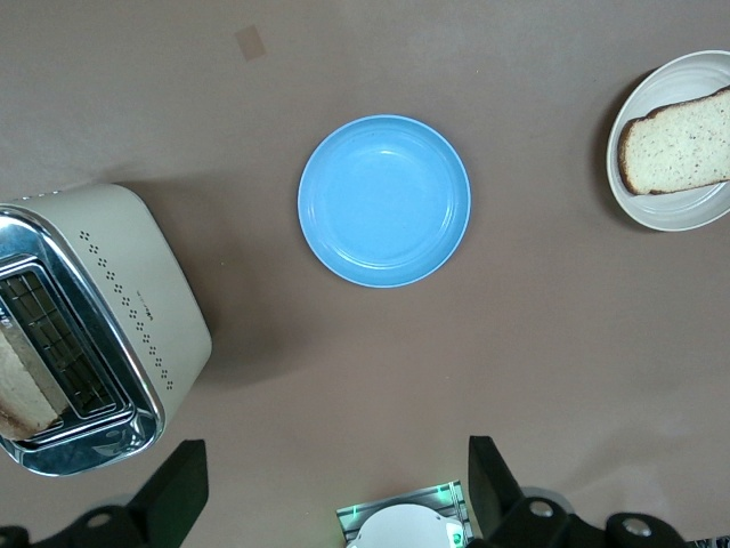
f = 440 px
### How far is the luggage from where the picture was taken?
No luggage in view

### how far between the beige plate at (676, 204) and the surface at (273, 185)
49.4 cm

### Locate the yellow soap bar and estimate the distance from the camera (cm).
Not found

